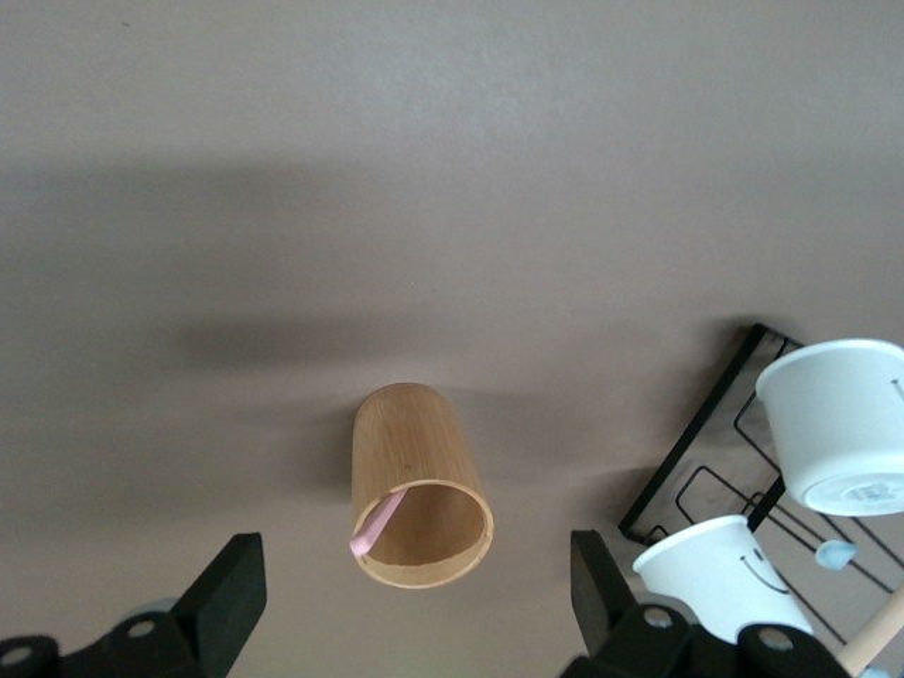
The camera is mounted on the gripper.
### Which gripper side, left or right, should face away from the white cup at <834, 396> for a sideways push, as the camera sees it?
left

### Would the white cup at <834, 396> survive a crop that discards everything to the right of the gripper?
no

